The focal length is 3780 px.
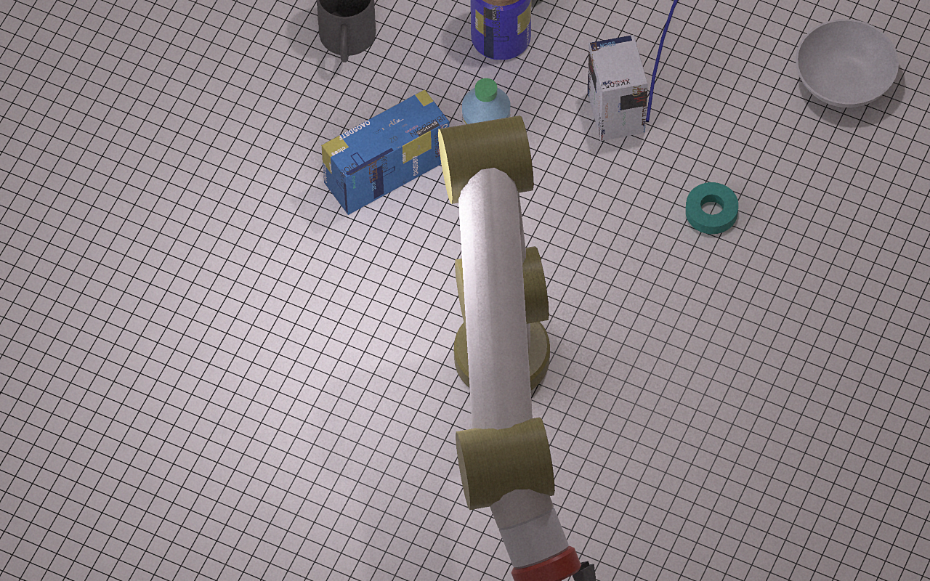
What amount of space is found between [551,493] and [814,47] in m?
0.941

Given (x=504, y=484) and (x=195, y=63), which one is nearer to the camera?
(x=504, y=484)

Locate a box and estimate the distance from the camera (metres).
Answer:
[617,87], 5.082 metres

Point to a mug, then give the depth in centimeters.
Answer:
(346, 26), 519.3 centimeters

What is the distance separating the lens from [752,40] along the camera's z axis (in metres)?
5.267

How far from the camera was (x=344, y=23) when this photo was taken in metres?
5.193

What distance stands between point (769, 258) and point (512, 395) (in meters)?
0.616

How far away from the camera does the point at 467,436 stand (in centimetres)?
458.2

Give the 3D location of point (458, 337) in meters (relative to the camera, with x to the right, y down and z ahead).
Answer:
(-0.009, 0.062, 4.989)

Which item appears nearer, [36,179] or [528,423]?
[528,423]

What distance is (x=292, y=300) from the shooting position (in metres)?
5.061

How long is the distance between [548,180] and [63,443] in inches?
29.75

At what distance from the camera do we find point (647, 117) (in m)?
5.198

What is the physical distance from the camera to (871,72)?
5.231 m

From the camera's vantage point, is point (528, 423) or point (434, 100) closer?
point (528, 423)

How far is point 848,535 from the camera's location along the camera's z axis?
4873 mm

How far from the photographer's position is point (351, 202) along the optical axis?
16.748ft

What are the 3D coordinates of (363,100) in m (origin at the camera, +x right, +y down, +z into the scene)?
(-0.140, -0.262, 5.223)

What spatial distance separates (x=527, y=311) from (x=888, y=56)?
2.379 feet
